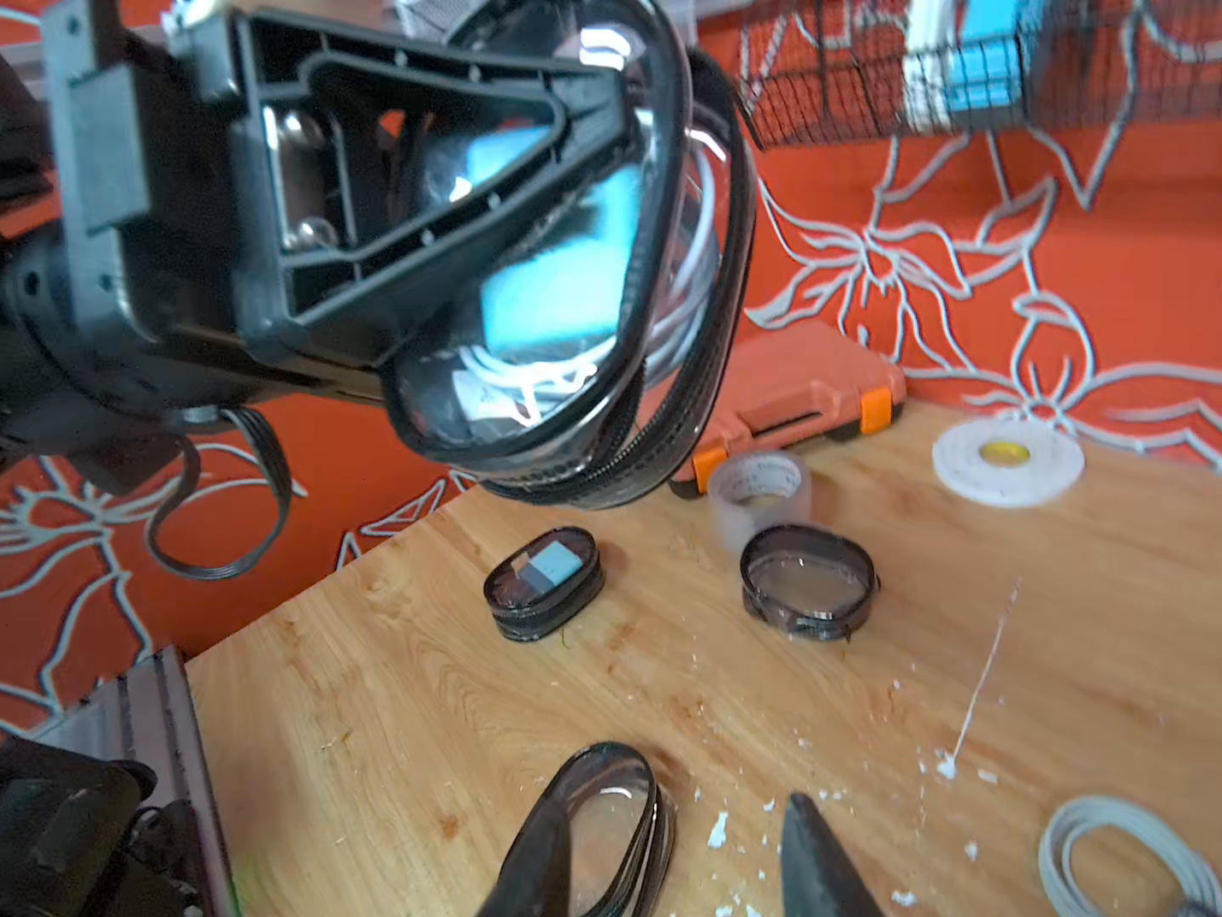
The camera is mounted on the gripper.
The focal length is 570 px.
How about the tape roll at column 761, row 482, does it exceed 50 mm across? Yep
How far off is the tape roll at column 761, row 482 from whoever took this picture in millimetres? 542 mm
